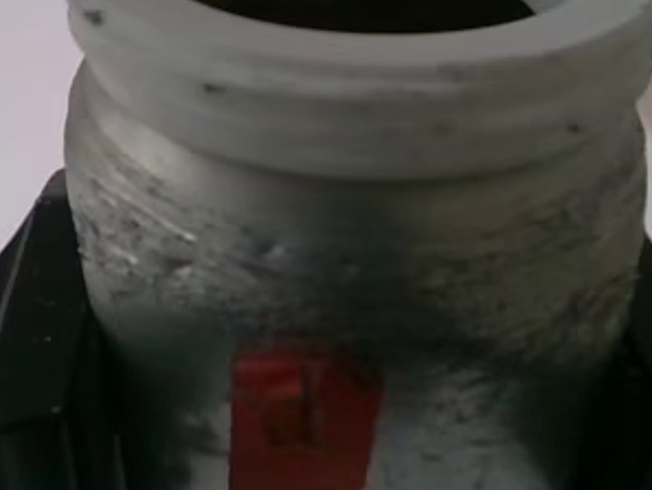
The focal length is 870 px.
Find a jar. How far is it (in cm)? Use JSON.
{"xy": [358, 251], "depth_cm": 5.6}
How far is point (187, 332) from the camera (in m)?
0.061
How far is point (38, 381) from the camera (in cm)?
6.2
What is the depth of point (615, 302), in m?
0.064
